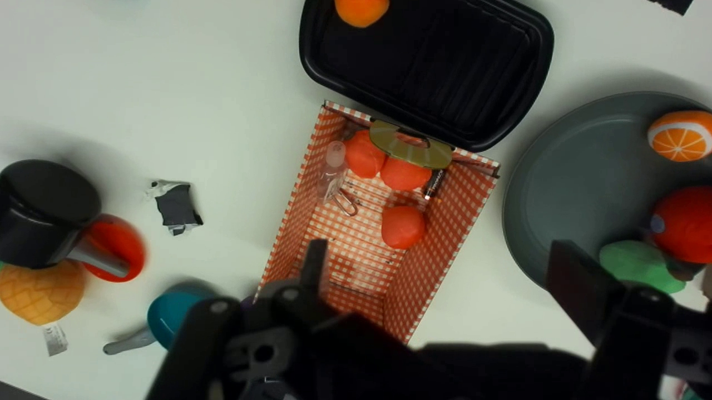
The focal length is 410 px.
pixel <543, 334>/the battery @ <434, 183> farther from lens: pixel <543, 334>
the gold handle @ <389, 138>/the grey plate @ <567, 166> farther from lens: the grey plate
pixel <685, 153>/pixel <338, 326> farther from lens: pixel <685, 153>
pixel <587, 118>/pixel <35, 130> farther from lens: pixel <35, 130>
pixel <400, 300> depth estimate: 50.1 cm
